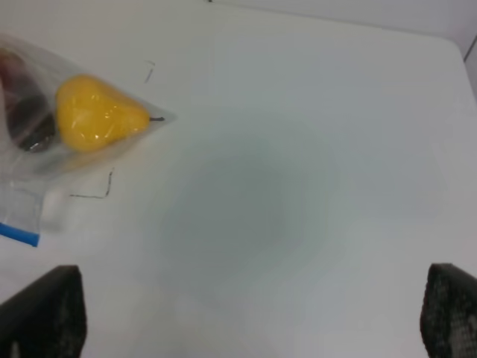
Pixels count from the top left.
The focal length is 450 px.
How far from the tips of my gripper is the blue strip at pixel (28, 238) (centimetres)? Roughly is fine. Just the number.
34
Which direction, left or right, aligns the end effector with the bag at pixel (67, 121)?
left
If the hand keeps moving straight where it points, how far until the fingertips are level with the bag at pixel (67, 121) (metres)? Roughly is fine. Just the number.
0.33
